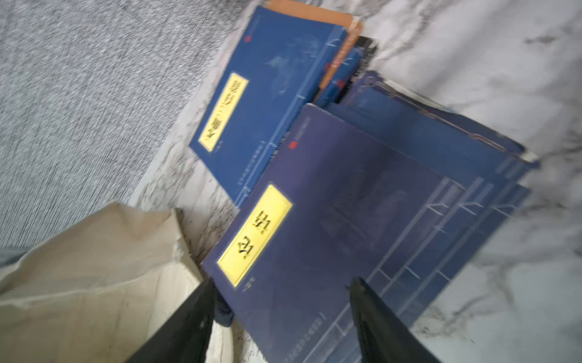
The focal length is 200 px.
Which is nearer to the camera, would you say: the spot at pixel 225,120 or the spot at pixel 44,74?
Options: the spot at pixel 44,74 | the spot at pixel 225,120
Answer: the spot at pixel 225,120
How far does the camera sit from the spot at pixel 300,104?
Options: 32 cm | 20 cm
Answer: 20 cm
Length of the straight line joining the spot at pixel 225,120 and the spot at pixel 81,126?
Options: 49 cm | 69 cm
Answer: 49 cm
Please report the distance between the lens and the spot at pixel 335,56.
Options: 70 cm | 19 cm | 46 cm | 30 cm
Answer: 19 cm
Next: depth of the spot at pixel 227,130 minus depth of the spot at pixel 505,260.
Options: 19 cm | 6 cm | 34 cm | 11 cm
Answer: 11 cm
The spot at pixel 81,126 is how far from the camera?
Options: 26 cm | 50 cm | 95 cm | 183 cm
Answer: 50 cm
